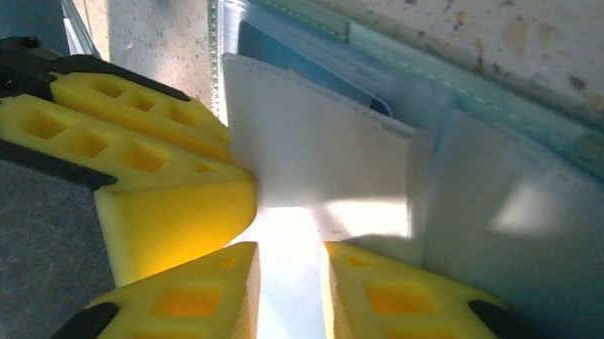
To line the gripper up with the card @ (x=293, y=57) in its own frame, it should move 0.1 cm right and 4.3 cm up.
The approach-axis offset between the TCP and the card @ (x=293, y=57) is 2.3 cm.
